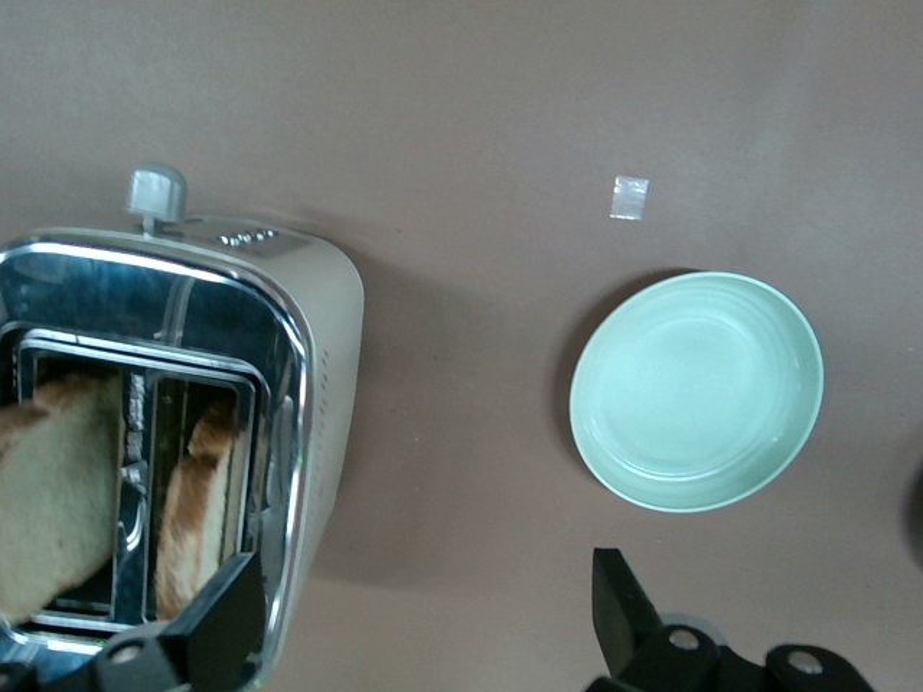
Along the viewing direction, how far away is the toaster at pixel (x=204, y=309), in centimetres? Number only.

23.8

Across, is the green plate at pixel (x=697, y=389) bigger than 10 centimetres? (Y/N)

Y

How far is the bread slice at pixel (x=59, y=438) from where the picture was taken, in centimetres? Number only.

24.2

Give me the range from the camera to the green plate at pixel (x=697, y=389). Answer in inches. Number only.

17.6

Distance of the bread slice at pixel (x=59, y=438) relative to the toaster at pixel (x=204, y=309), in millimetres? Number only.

87

